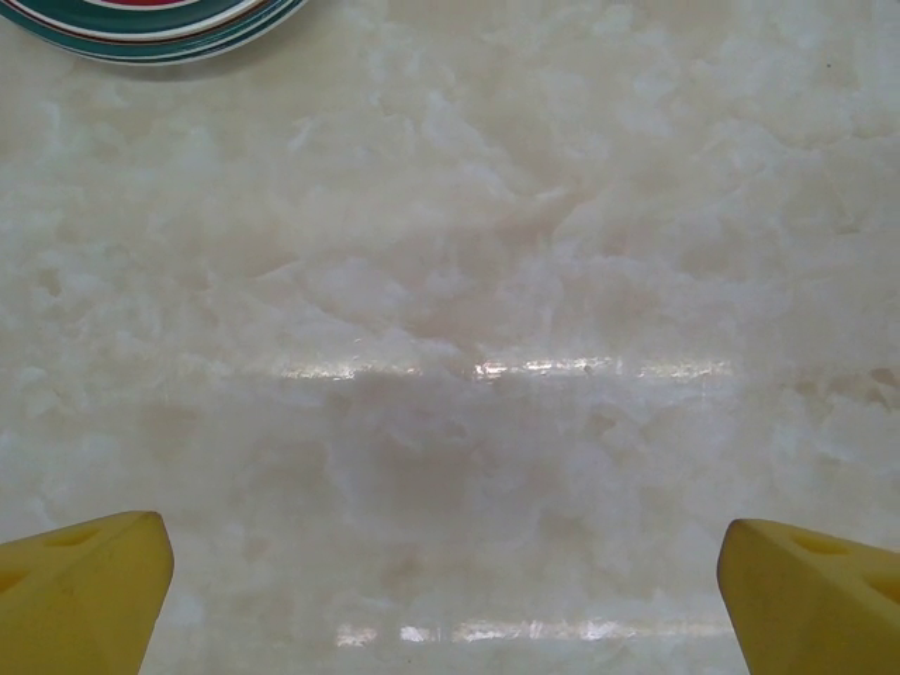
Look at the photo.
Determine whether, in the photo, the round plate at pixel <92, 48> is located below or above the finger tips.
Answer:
above
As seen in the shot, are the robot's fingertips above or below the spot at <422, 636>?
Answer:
above
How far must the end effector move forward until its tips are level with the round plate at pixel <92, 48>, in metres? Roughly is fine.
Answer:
0.19 m
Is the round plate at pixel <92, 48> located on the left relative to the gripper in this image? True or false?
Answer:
true
